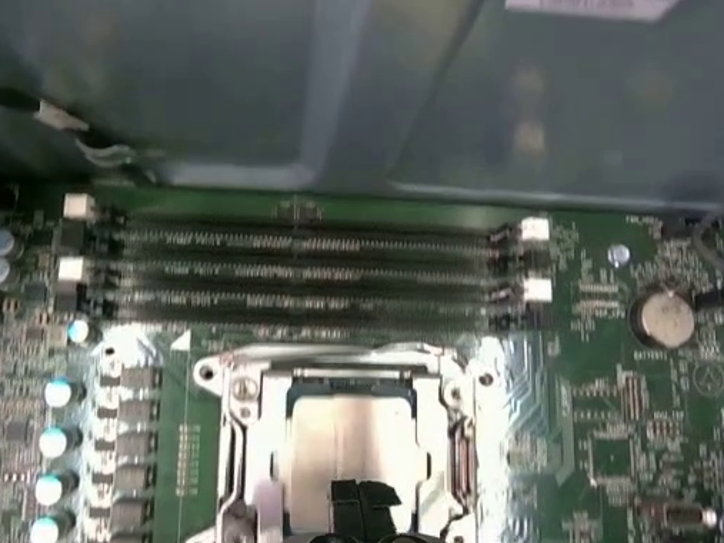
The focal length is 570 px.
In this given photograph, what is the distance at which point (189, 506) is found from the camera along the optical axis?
17.3cm

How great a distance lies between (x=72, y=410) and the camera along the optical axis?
6.79 inches

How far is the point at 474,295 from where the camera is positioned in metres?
0.200

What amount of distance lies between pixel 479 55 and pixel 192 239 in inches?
4.35

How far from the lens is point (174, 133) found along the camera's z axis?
0.164 m

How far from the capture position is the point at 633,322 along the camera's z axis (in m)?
0.209

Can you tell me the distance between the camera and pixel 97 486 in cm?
16.9

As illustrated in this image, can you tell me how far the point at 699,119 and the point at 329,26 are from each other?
3.98 inches

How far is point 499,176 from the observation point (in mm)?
191

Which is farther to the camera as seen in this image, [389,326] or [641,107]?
[389,326]

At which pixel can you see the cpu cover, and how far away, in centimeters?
(340,359), 18.8 centimeters

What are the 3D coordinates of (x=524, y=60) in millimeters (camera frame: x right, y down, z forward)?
(35, -45, 125)

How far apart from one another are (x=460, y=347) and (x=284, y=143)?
9.0 cm

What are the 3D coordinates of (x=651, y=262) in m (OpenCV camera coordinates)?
(0.107, -0.003, 0.217)

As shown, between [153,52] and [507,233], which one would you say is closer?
[153,52]

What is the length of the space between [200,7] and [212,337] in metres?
0.105

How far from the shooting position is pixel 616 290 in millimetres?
212
